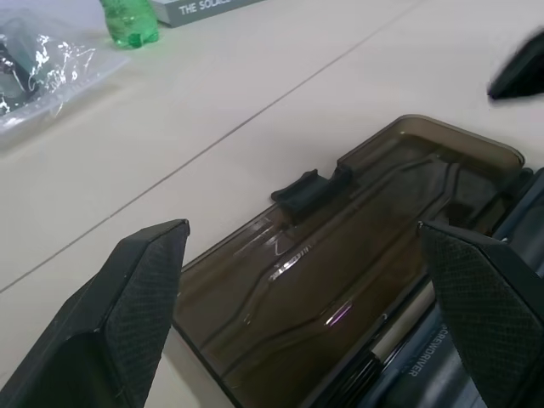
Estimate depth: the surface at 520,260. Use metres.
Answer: Roughly 0.069 m from the viewpoint.
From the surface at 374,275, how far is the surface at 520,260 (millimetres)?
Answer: 91 mm
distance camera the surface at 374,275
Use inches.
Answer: Depth: 6.2 in.
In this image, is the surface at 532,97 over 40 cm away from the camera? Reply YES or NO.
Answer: NO
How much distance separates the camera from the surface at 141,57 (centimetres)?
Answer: Estimated at 41.7 cm.
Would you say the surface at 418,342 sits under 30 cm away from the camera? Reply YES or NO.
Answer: YES
